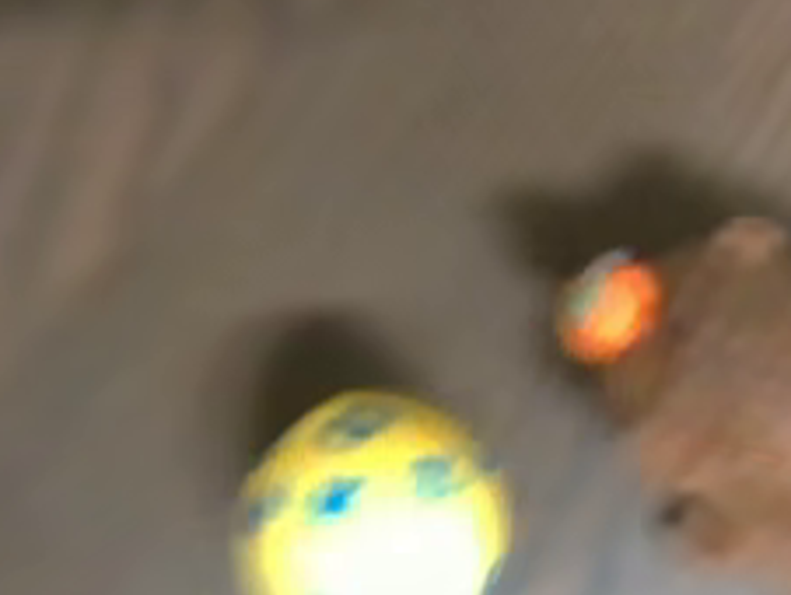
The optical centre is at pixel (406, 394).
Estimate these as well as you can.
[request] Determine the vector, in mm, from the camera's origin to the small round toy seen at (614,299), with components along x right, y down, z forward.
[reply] (53, -24, 290)
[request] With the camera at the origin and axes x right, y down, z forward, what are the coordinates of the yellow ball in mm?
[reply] (-8, 27, 272)
